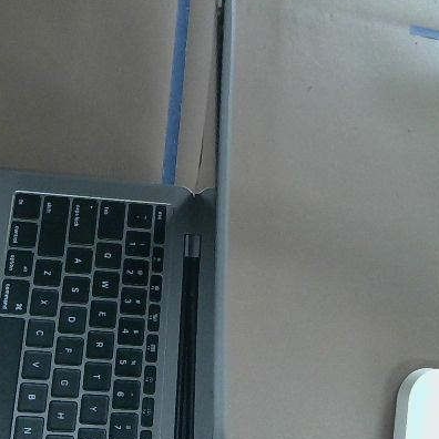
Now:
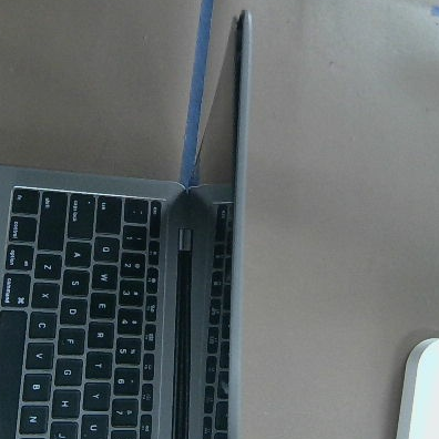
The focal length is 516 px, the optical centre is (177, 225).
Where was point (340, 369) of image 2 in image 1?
[330, 405]
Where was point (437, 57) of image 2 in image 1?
[418, 77]
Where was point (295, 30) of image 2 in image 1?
[273, 56]
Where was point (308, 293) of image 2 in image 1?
[294, 327]
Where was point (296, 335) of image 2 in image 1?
[283, 371]
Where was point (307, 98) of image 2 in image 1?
[287, 125]
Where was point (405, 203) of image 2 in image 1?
[390, 229]
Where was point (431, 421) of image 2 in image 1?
out of view
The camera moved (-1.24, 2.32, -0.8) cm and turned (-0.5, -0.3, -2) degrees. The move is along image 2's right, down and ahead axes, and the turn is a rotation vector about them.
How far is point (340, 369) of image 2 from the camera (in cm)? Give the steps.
Same point in image 1: (330, 405)
Lens distortion: small
With the camera's turn undone = (330, 405) rotated by (0.5, 0.3, 2) degrees = (326, 405)
Disparity in y = 405 - 369 = 36 px
Pixels from centre = 405 - 225 = 180 px
Depth = (focal length * move down - pixels from centre * move ahead) / disparity = (516 * 2.32 - 180 * (-0.8)) / 36 = (1197.12 - (-144)) / 36 = 1341.12 / 36 = 37.3 cm
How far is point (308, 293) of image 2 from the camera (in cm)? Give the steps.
Same point in image 1: (294, 327)
Lens distortion: small
With the camera's turn undone = (294, 327) rotated by (0.5, 0.3, 2) degrees = (293, 327)
Disparity in y = 327 - 293 = 34 px
Pixels from centre = 327 - 225 = 102 px
Depth = (focal length * move down - pixels from centre * move ahead) / disparity = (516 * 2.32 - 102 * (-0.8)) / 34 = (1197.12 - (-81.6)) / 34 = 1278.72 / 34 = 37.6 cm
